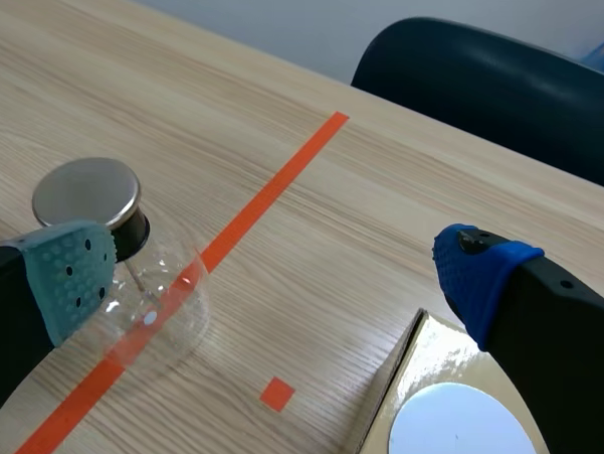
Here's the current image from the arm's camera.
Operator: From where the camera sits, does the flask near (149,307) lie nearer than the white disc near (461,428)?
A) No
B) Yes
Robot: A
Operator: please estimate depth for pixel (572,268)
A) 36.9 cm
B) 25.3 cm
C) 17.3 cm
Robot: A
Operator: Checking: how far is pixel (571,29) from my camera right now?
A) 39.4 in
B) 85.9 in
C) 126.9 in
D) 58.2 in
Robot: D
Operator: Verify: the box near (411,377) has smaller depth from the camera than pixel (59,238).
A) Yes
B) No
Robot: B
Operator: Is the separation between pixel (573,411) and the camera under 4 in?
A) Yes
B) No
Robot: A
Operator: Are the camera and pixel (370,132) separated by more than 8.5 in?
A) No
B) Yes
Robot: B
